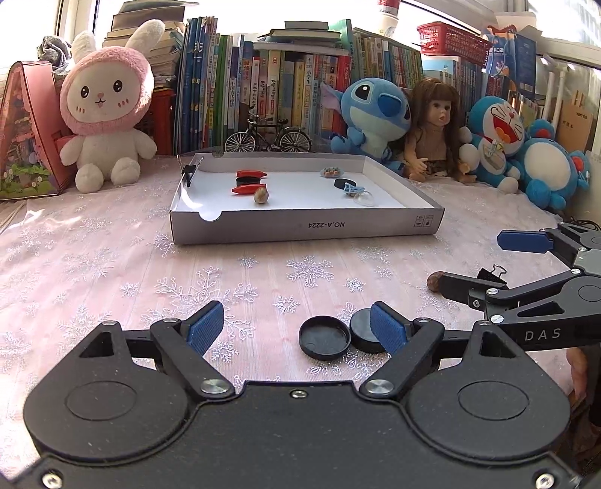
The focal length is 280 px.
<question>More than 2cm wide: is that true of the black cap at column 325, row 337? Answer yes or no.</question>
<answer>Yes</answer>
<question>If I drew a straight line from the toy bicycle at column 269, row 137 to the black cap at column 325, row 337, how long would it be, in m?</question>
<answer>~0.481m</answer>
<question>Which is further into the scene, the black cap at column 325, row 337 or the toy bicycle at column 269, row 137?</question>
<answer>The toy bicycle</answer>
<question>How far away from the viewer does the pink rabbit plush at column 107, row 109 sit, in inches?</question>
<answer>~12.5in</answer>
